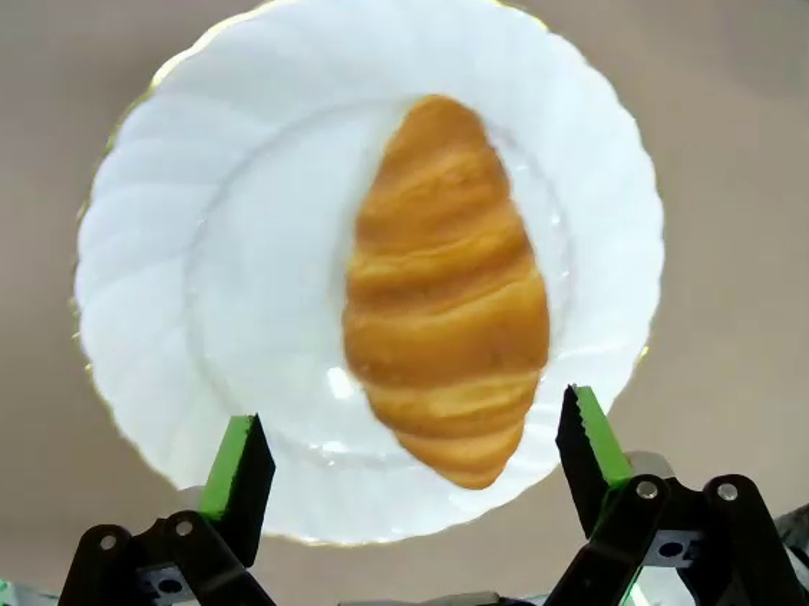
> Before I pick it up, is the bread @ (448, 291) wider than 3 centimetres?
Yes.
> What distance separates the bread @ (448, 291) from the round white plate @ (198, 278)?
Around 8.3 centimetres.
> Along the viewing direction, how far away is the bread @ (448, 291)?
Around 14.8 centimetres.
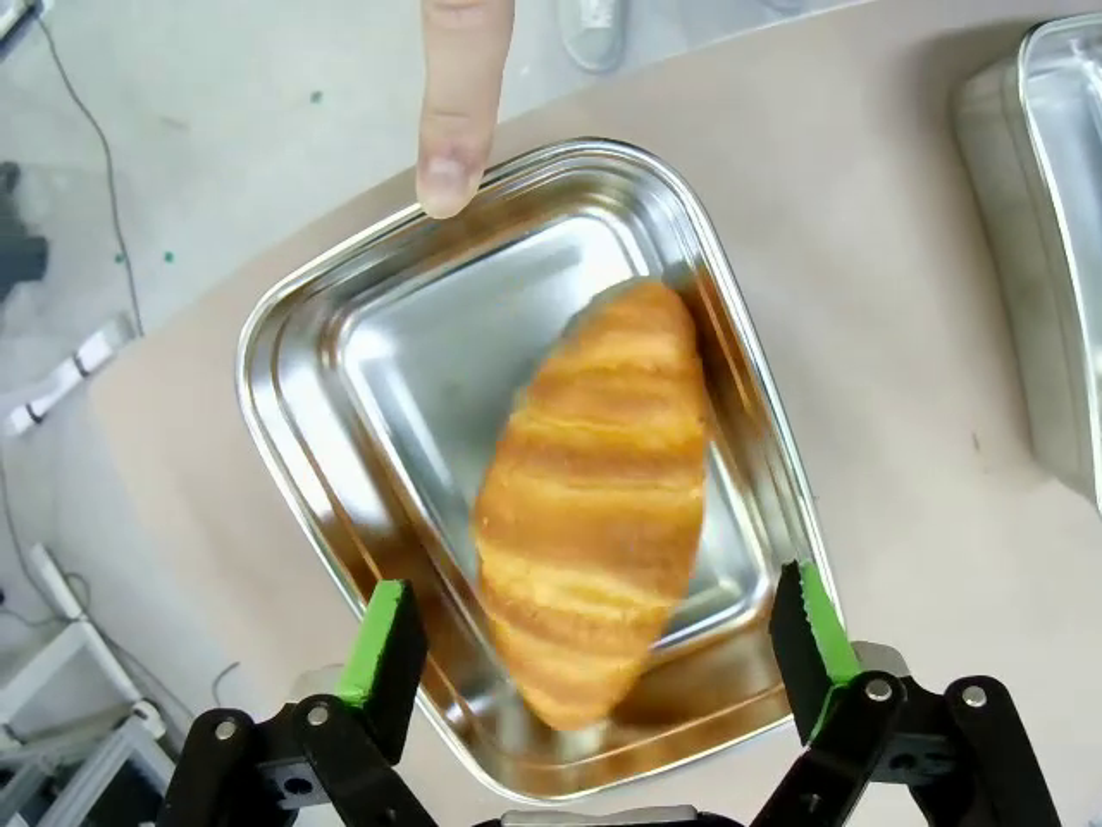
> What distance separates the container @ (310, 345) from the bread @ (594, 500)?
Around 9.7 centimetres.
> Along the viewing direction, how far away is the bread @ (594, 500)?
Around 16.6 centimetres.
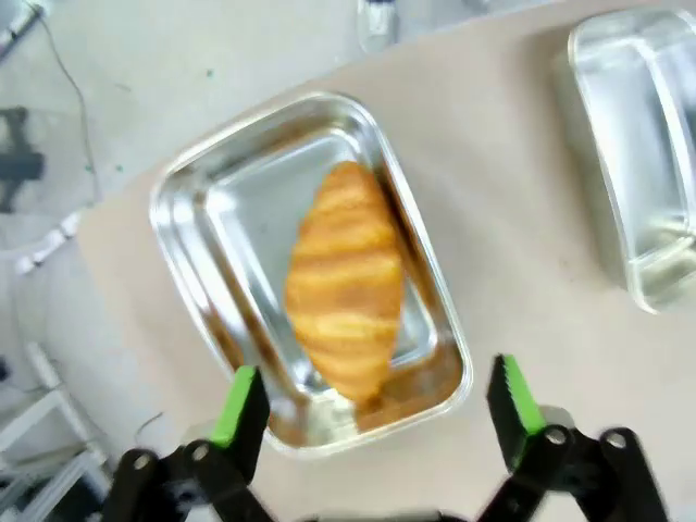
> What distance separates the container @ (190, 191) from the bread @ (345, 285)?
Around 10.5 centimetres.
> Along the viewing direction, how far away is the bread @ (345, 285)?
Around 20.2 centimetres.
